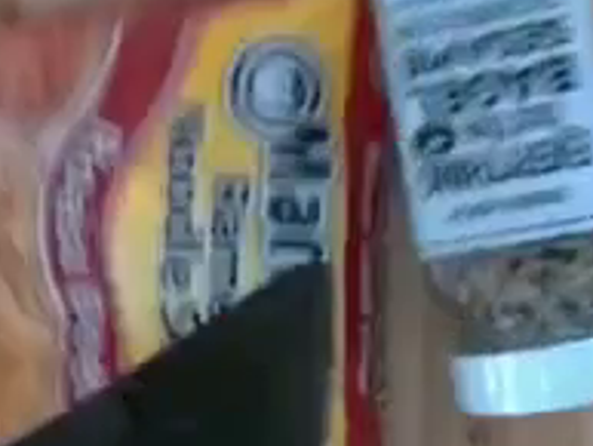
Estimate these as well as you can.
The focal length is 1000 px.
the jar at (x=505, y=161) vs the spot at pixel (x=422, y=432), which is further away the spot at pixel (x=422, y=432)
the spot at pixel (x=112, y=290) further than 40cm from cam no
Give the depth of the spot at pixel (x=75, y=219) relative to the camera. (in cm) approx. 22.5cm
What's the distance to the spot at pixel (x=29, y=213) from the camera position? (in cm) approx. 23.1cm
